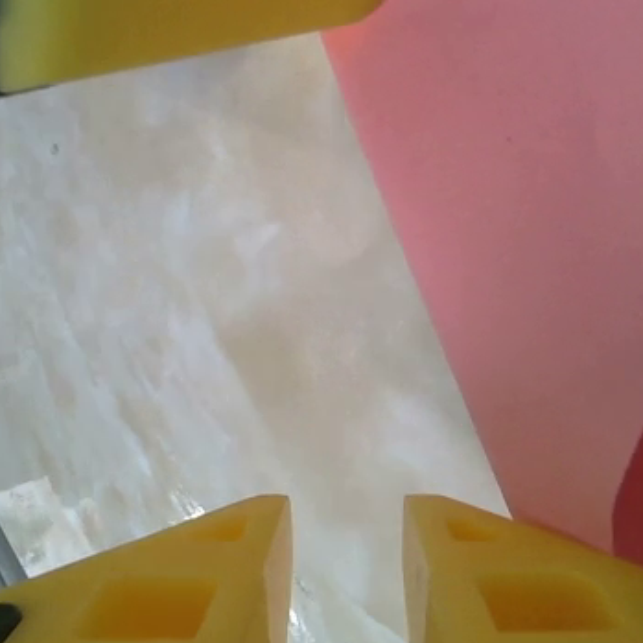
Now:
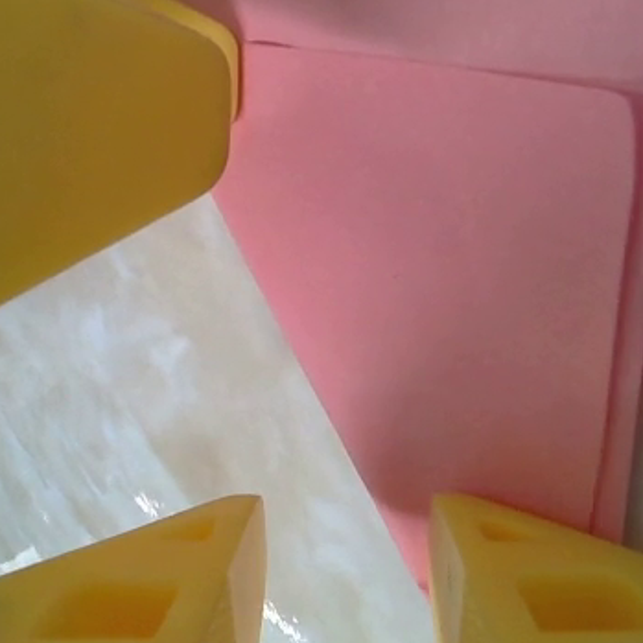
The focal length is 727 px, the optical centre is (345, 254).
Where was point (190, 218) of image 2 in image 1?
[306, 93]
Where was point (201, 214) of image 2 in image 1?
[319, 89]
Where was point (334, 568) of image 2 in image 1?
[400, 466]
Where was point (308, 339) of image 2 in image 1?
[415, 219]
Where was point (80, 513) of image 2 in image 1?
[127, 411]
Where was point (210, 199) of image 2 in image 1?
[332, 74]
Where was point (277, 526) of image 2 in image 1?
[343, 421]
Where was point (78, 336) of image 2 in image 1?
[158, 223]
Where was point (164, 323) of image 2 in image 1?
[256, 206]
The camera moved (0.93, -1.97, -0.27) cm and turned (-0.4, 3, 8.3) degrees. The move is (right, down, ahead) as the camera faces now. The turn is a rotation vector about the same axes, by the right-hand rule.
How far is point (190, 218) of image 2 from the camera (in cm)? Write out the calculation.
In image 1: (306, 93)
Lens distortion: small
Without the rotation = (306, 93) rotated by (0.4, -3, -8.3) degrees = (244, 97)
Disparity in y = 97 - 218 = -121 px
Pixels from centre = 97 - 254 = -157 px
Depth = (focal length * move down - pixels from centre * move ahead) / disparity = (727 * (-1.97) - (-157) * (-0.27)) / (-121) = (-1432.19 - 42.39) / (-121) = -1474.58 / (-121) = 12.2 cm
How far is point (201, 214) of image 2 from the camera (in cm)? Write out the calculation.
In image 1: (319, 89)
Lens distortion: small
Without the rotation = (319, 89) rotated by (0.4, -3, -8.3) degrees = (257, 91)
Disparity in y = 91 - 214 = -123 px
Pixels from centre = 91 - 254 = -163 px
Depth = (focal length * move down - pixels from centre * move ahead) / disparity = (727 * (-1.97) - (-163) * (-0.27)) / (-123) = (-1432.19 - 44.01) / (-123) = -1476.2 / (-123) = 12.0 cm
